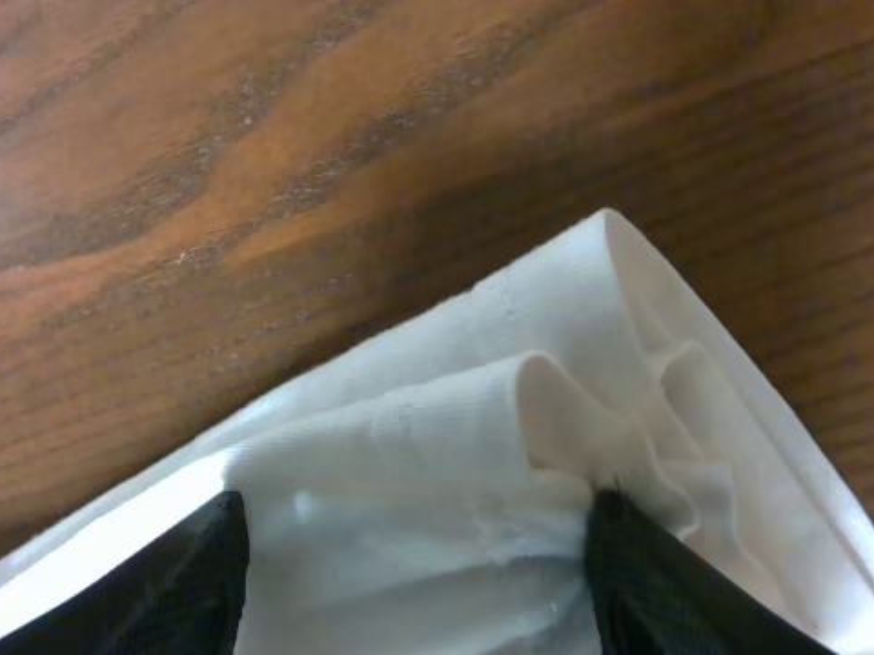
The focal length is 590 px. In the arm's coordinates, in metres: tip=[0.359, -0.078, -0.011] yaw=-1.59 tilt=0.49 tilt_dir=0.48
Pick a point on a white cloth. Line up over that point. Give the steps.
White cloth: at (417, 464)
Where the gripper would land: (423, 538)
Offset right in the picture ~ -0.001 m
Offset up in the picture ~ 0.013 m
Picture right, in the arm's axes = (cos(yaw), sin(yaw)) = (cos(-1.59), sin(-1.59)) = (-0.019, -1.000)
Picture up, in the arm's axes = (-sin(yaw), cos(yaw)) = (1.000, -0.019)
Move = offset right * picture right + offset up * picture up = -0.001 * (-0.019, -1.000) + 0.013 * (1.000, -0.019) = (0.013, 0.001) m
Goal = tip + move = (0.359, -0.078) + (0.013, 0.001) = (0.372, -0.077) m
Length of the move = sqrt(0.013**2 + 0.001**2) = 0.013 m
Already lined up (within 0.02 m)? 0.013 < 0.02, so yes
